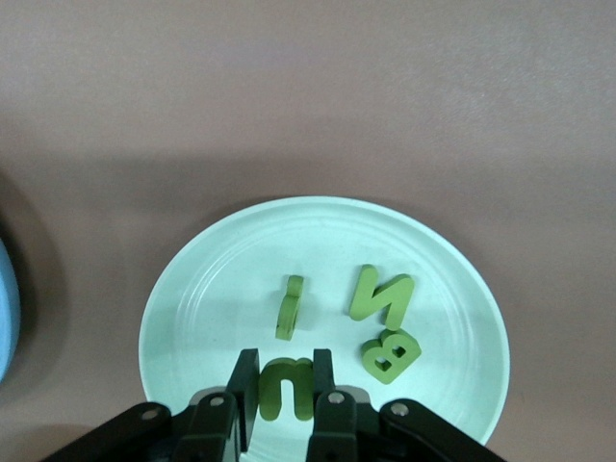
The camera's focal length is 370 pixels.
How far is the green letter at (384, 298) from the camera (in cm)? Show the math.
Actual span ≈ 3.0 cm
Opposite edges: (355, 290), (407, 305)
Span in pixels = √((407 − 355)² + (305 − 290)²) = 54 px
Distance = focal length × actual span / span in pixels = 370 × 3.0 / 54 = 20.6 cm
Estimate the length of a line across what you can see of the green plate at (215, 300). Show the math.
Actual span ≈ 18.2 cm
Opposite edges: (151, 294), (504, 329)
Span in pixels = √((504 − 151)² + (329 − 294)²) = 355 px
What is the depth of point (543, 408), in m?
0.23
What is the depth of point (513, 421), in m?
0.23
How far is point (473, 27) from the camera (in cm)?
17.8
